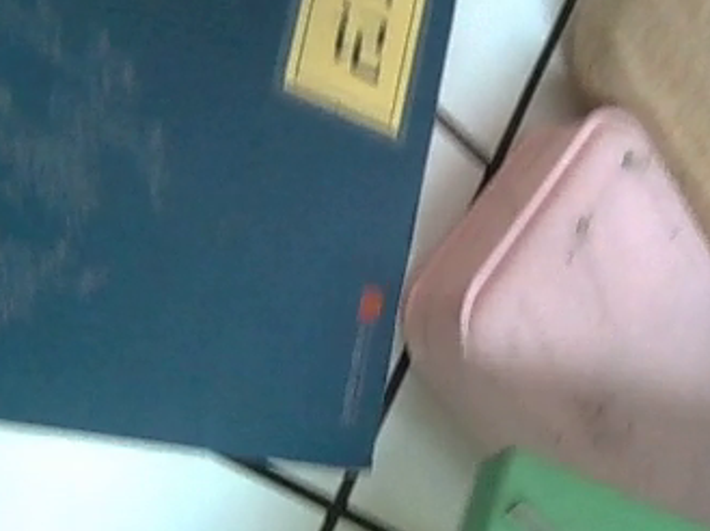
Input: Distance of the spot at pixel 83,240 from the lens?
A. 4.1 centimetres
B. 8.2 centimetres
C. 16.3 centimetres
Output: C
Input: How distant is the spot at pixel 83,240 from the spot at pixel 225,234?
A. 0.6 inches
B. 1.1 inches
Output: B
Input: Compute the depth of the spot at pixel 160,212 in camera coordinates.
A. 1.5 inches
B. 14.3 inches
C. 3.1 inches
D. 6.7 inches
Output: D
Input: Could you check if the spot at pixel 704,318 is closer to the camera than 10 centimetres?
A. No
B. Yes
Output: A
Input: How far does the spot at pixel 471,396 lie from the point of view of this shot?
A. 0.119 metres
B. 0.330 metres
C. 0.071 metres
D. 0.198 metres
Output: D
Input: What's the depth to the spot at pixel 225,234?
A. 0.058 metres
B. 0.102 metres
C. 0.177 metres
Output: C
